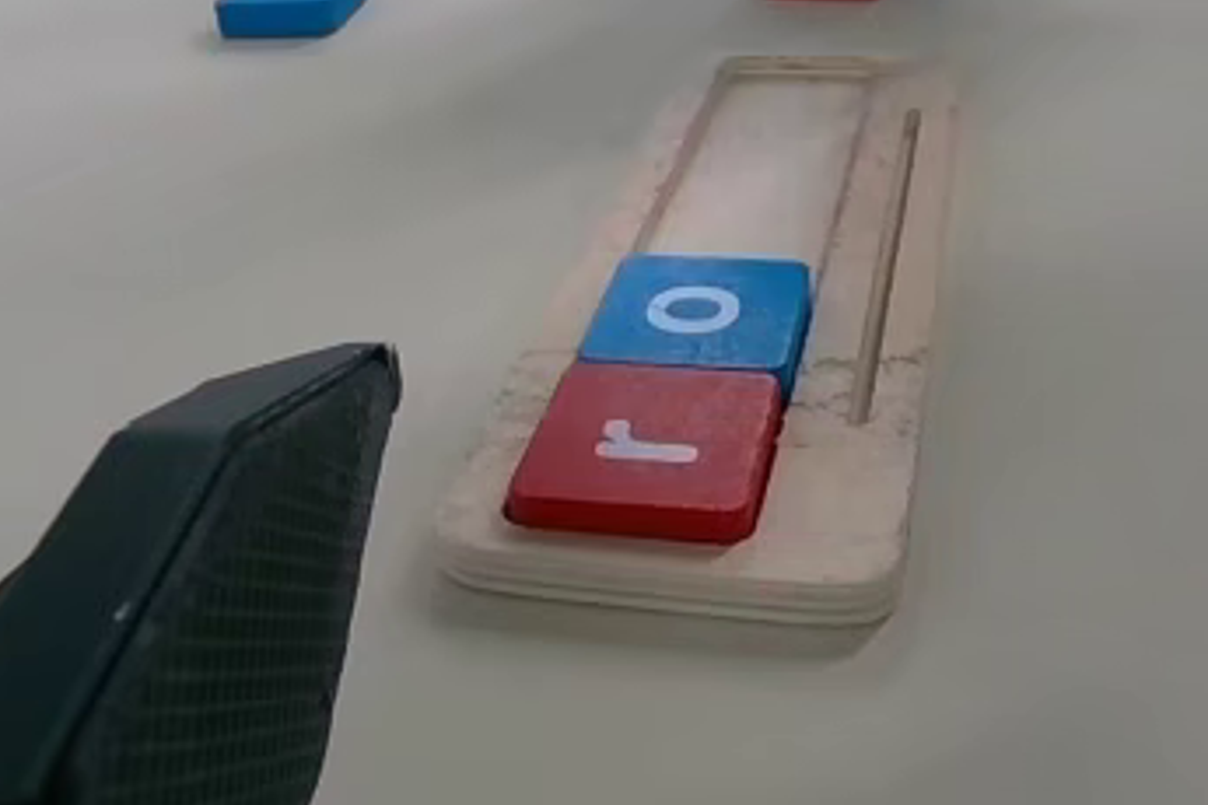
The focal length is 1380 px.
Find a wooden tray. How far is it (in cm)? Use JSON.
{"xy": [817, 159], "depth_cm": 26.6}
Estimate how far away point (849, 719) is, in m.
0.152
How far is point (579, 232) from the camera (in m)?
0.248
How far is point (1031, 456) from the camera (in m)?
0.188
